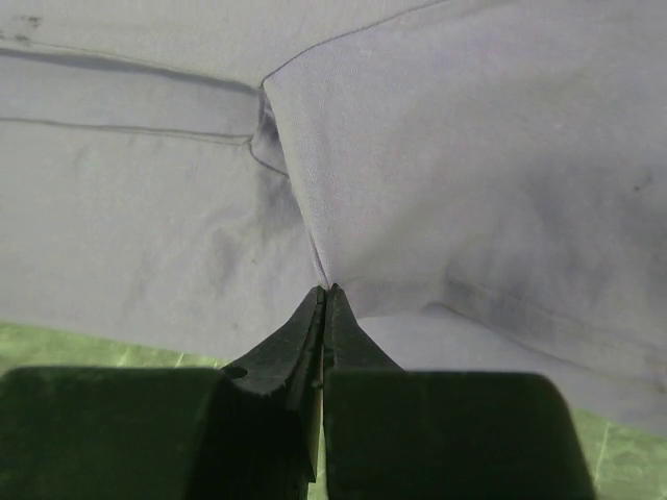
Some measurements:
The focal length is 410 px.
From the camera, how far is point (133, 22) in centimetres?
18.7 centimeters
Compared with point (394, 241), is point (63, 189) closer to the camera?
no
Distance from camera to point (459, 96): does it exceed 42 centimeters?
no
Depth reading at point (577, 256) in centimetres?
18.9 centimeters
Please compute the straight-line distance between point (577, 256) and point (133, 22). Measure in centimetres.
23.2 centimeters
